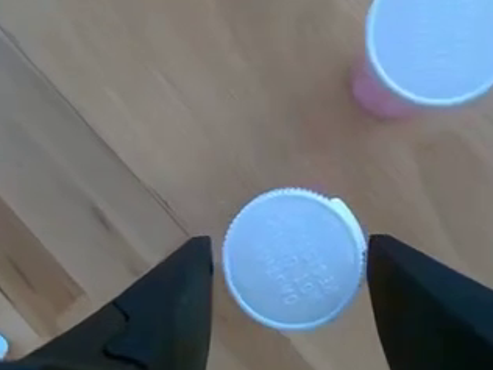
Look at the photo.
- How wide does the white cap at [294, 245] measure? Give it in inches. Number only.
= 1.0
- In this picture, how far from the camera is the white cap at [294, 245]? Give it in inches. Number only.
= 3.6
